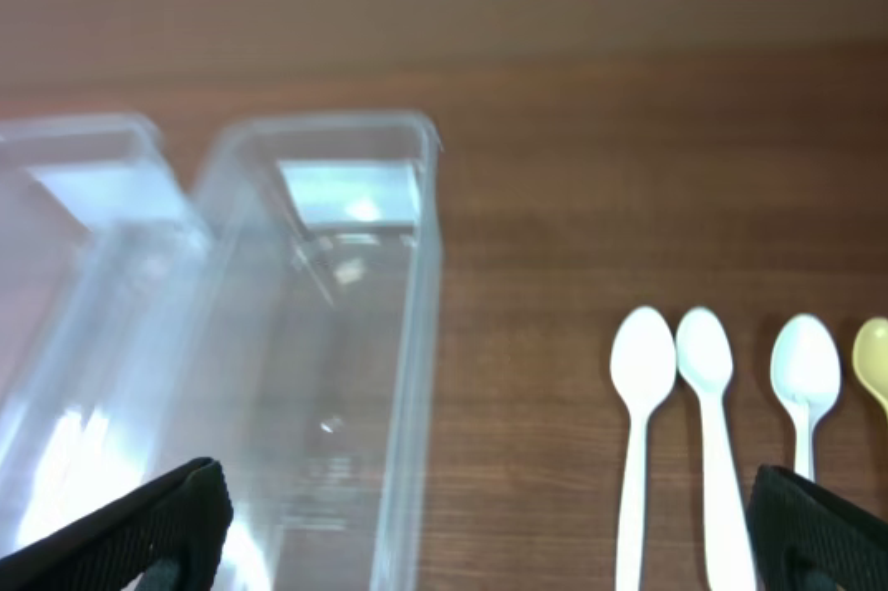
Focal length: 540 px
Q: To close the horizontal gap between the yellow plastic spoon at pixel (883, 366) and the gripper by moving only the gripper, should it be shifted right or left? Answer in JSON.
A: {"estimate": "right"}
Q: To push the yellow plastic spoon at pixel (883, 366) toward the gripper, which side of it should your hand go on, left or right, as seen from the camera? Answer in JSON.
A: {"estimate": "right"}
